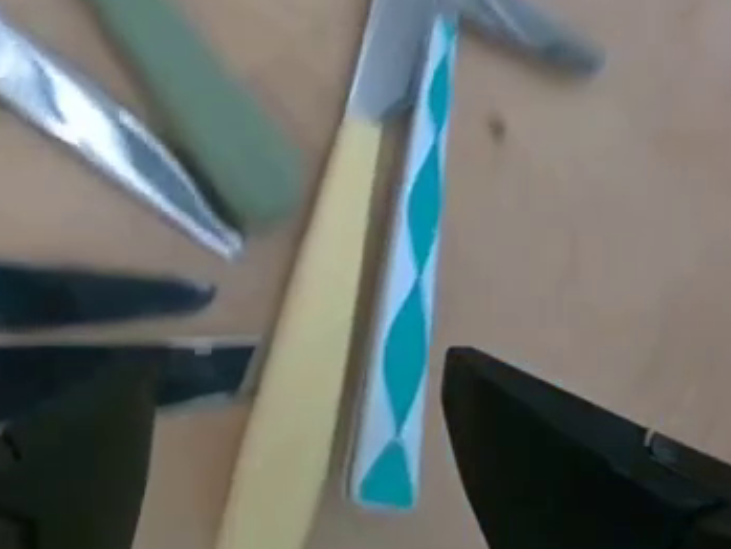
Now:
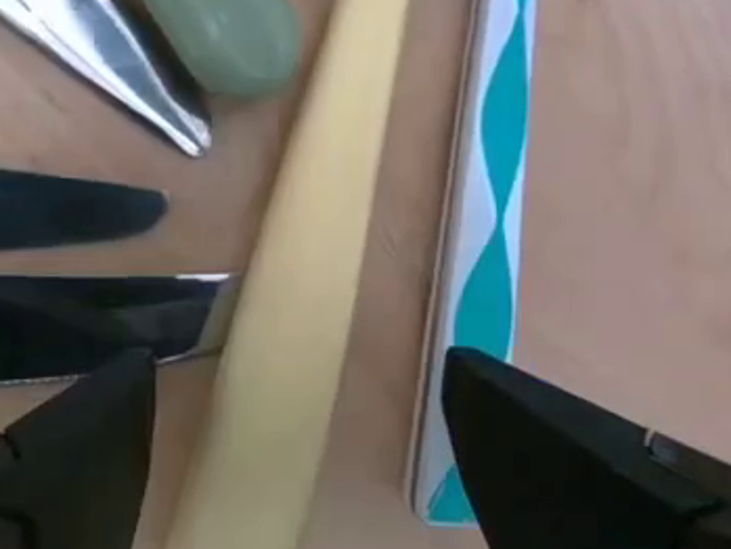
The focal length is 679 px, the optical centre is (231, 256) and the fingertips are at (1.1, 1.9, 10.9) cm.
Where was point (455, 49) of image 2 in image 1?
[392, 169]
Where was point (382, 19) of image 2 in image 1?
[357, 164]
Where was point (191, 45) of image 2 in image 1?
[229, 186]
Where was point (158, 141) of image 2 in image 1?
[207, 250]
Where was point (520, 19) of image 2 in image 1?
[436, 143]
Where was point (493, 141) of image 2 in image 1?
[416, 231]
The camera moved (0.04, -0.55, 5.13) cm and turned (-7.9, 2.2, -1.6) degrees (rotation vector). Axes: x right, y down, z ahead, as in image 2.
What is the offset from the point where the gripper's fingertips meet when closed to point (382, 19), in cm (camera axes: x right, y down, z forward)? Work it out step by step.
Match in image 1: (357, 164)
Lens distortion: small
Without the rotation = (357, 164) rotated by (7.9, -2.2, 1.6) degrees = (337, 70)
Shift in y = 70 - 19 = 51 px
Pixels from centre = 70 - 256 = -186 px
Depth = (focal length × move down - pixels from centre × move ahead) / shift = (679 × (-0.55) - (-186) × 5.13) / 51 = (-373.45 - (-954.18)) / 51 = 580.73 / 51 = 11.4 cm
Right of the camera = (x - centre x) × depth / focal length = (382 - 231) × 11.4 / 679 = 2.5 cm
Down from the camera = (y - centre y) × depth / focal length = (19 - 256) × 11.4 / 679 = -4.0 cm
From the fingertips = (right, down, depth) - fingertips = (2.5, -4.0, 11.4) - (1.1, 1.9, 10.9) = (1.4, -5.9, 0.5) cm
Is that point where the fingertips would close? no
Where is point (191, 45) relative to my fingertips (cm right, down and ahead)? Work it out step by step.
Match in image 1: (229, 186)
Lens distortion: small
Without the rotation = (229, 186) rotated by (7.9, -2.2, 1.6) degrees = (206, 89)
Shift in y = 89 - 45 = 44 px
Pixels from centre = 89 - 256 = -167 px
Depth = (focal length × move down - pixels from centre × move ahead) / shift = (679 × (-0.55) - (-167) × 5.13) / 44 = (-373.45 - (-856.71)) / 44 = 483.26 / 44 = 11.0 cm
Right of the camera = (x - centre x) × depth / focal length = (191 - 231) × 11.0 / 679 = -0.6 cm
Down from the camera = (y - centre y) × depth / focal length = (45 - 256) × 11.0 / 679 = -3.4 cm
From the fingertips = (right, down, depth) - fingertips = (-0.6, -3.4, 11.0) - (1.1, 1.9, 10.9) = (-1.7, -5.3, 0.1) cm
Is that point where the fingertips would close? no
